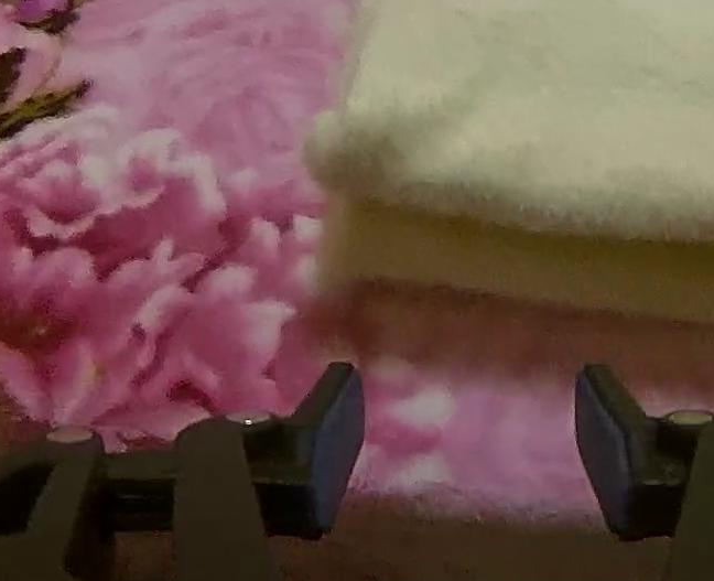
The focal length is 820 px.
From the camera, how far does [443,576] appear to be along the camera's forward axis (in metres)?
0.24

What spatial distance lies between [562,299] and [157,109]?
175mm

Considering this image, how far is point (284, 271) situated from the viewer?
271 mm

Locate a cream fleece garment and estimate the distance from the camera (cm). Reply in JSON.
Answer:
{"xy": [641, 54], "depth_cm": 22.6}

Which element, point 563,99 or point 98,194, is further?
point 98,194

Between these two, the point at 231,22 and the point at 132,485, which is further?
the point at 231,22

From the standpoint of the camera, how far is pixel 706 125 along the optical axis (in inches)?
8.36

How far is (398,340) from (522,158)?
0.243 feet

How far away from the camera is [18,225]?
28.5 cm

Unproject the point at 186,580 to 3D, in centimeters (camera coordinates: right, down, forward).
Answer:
(-1.6, 2.7, 7.2)

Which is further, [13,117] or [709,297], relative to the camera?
[13,117]

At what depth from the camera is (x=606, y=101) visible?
218 millimetres

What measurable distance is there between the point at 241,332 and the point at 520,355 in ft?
0.29

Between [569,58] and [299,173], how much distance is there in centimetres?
10.9

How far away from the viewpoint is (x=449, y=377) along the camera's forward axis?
0.819ft

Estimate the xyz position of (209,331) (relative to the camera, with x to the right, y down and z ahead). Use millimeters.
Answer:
(-47, 14, 261)

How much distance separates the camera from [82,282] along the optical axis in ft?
0.90

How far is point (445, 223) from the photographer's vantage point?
0.23 metres
